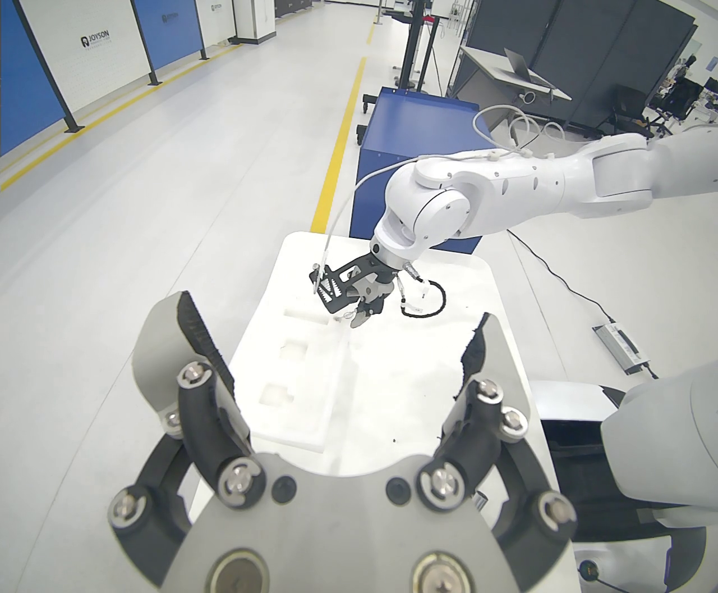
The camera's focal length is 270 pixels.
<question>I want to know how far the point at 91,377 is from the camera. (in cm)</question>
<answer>Roughly 105 centimeters.</answer>
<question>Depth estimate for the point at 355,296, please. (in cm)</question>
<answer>Roughly 47 centimeters.</answer>
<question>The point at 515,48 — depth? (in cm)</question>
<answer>Roughly 286 centimeters.</answer>
